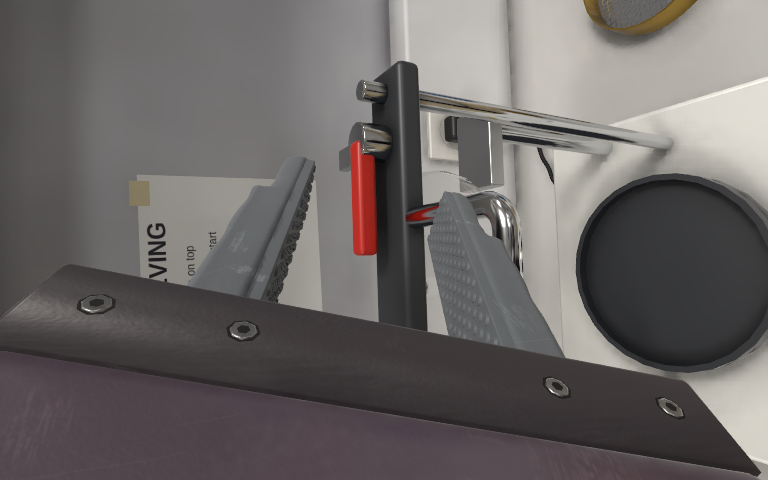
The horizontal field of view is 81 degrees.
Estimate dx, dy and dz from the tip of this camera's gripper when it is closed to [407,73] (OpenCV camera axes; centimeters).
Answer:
(1.7, -7.8, 7.0)

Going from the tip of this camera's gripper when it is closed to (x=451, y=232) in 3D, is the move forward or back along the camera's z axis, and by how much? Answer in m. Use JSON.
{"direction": "back", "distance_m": 0.029}

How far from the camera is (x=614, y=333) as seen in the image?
44.1 cm

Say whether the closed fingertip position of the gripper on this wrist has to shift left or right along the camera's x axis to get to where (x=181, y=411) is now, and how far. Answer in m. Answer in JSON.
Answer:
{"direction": "left", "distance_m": 0.019}

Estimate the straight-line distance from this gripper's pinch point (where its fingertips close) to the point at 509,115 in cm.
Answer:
16.8

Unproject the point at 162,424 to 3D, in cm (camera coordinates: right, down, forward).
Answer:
(-2.4, 2.0, 5.0)

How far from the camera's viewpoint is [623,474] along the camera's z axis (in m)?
0.06

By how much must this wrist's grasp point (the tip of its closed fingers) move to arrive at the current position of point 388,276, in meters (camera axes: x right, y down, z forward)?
(0.007, 0.036, 0.078)

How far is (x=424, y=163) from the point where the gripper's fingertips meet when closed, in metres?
0.46

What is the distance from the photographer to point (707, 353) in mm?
370

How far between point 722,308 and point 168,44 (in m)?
0.61

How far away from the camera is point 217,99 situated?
551 millimetres

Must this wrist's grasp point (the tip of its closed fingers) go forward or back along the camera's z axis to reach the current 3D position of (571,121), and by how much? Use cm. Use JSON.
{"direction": "forward", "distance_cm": 15.5}

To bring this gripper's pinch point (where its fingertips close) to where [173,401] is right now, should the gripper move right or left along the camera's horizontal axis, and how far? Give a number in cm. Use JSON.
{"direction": "left", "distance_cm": 2.1}

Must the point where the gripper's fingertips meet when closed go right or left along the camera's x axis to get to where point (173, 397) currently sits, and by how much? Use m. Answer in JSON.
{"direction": "left", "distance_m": 0.021}

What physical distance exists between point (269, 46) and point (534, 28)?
1.298ft

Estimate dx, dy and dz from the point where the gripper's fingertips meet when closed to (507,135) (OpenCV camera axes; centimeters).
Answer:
(11.0, -7.4, 20.3)

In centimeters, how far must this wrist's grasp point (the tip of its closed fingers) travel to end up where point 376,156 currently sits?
7.8

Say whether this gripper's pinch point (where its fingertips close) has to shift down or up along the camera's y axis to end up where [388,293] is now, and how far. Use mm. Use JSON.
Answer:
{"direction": "down", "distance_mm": 46}

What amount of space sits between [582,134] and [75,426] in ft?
1.21
